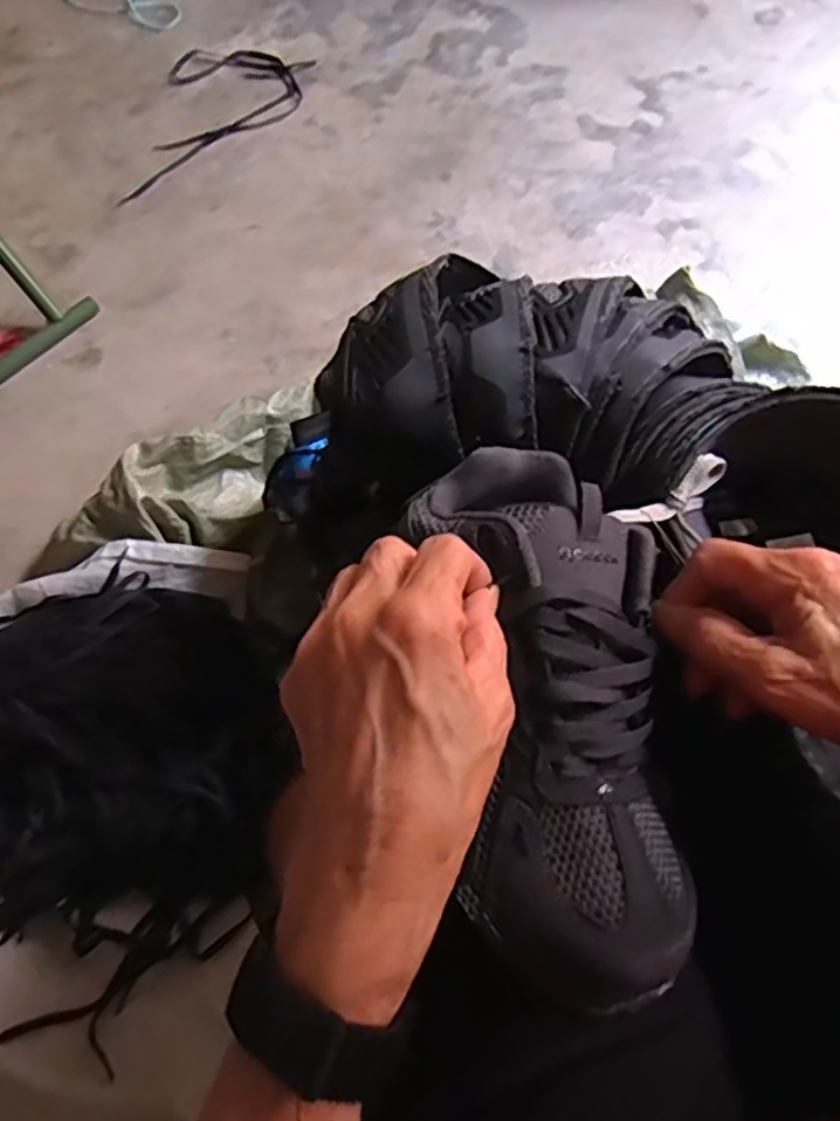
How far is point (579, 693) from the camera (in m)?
0.288
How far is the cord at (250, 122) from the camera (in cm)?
112.1
